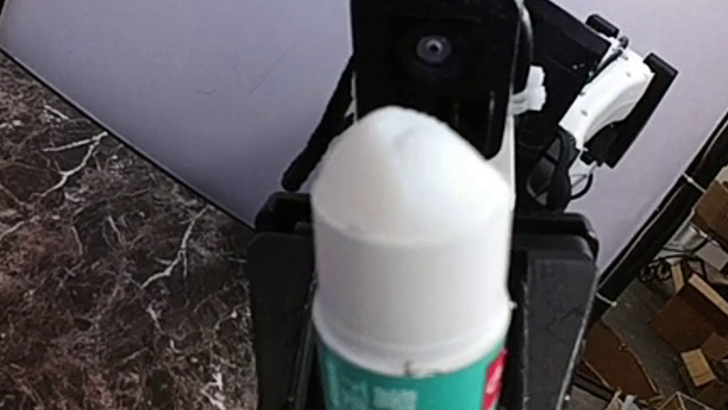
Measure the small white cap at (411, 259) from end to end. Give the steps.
Physical size ≈ 2.8 cm
Endpoints: (411, 110), (411, 373)
Size in the image = 373 - 110 = 263 px
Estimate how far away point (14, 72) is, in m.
0.69
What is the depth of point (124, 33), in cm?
75.6
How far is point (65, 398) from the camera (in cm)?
37.3
